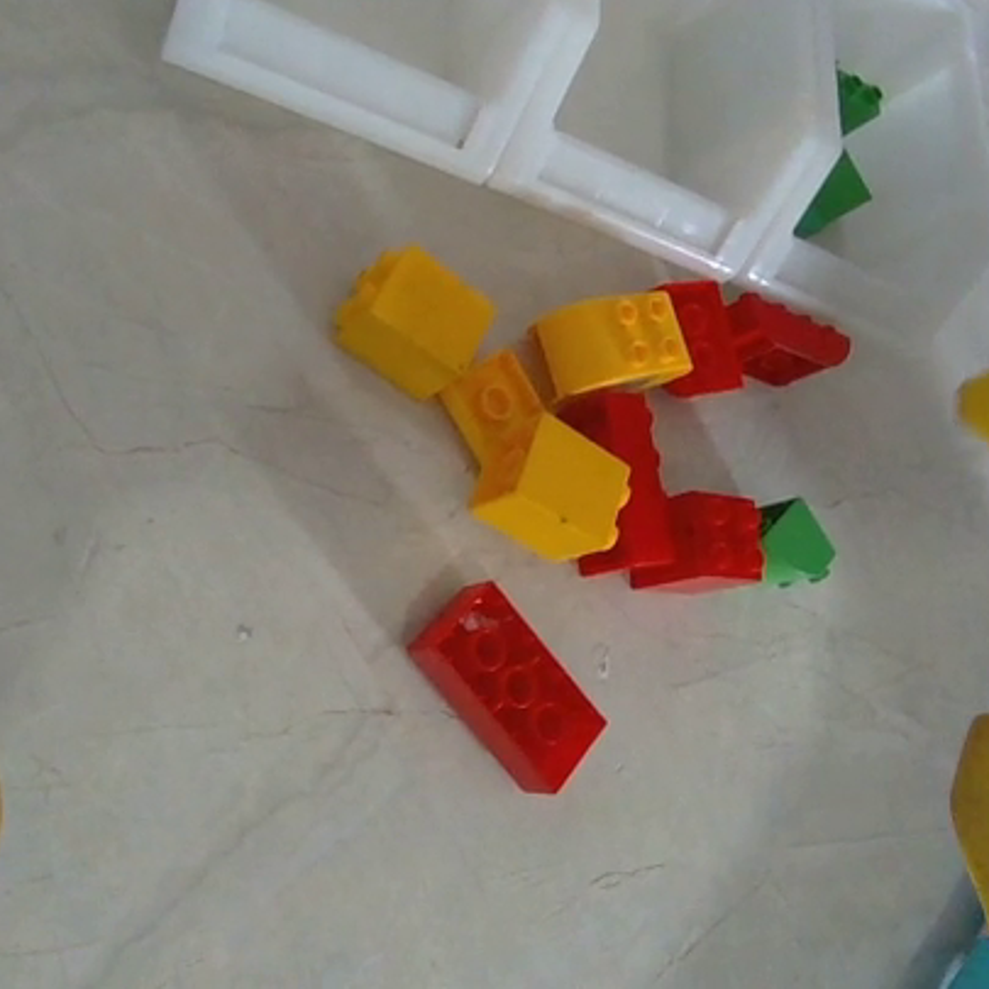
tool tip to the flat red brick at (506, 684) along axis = 169 millimeters
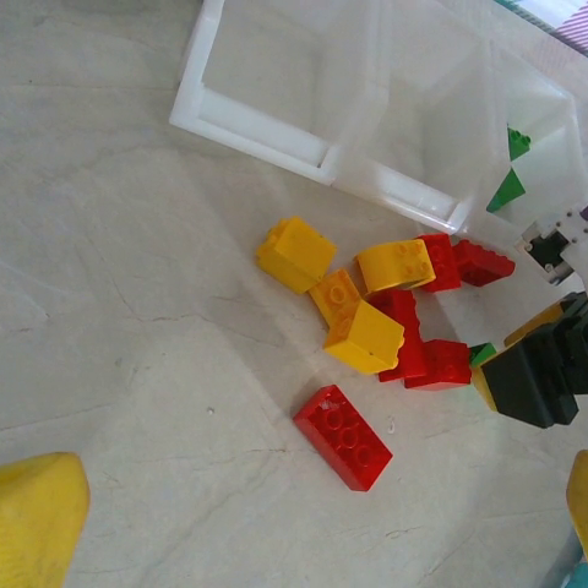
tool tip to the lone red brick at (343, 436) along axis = 171 millimeters
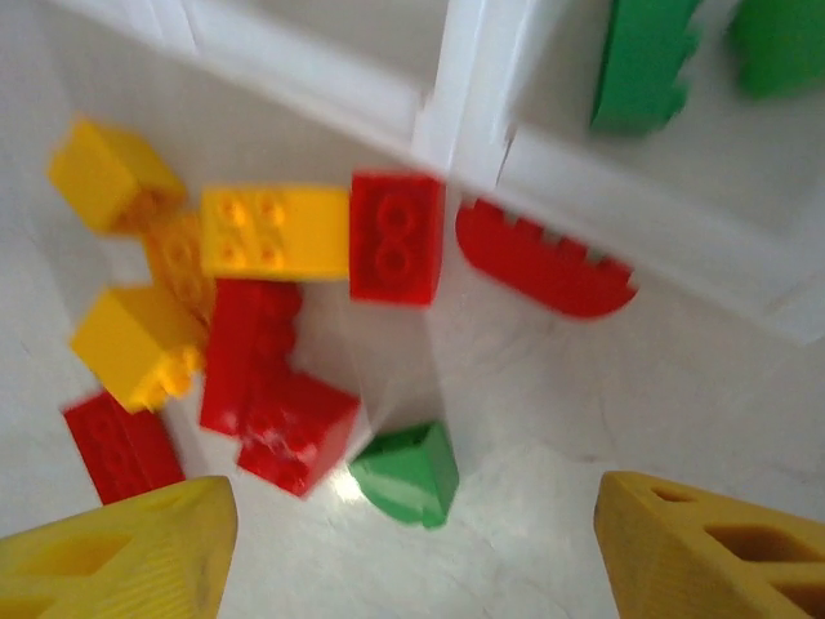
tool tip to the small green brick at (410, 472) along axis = 72 millimeters
